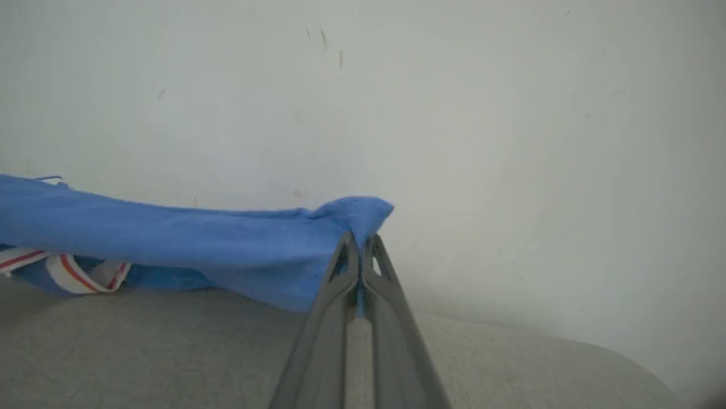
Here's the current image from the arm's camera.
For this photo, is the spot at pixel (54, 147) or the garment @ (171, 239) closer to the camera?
The garment @ (171, 239)
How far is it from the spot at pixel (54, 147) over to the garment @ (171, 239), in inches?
14.9 inches
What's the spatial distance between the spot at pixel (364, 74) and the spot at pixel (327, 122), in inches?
2.4 inches
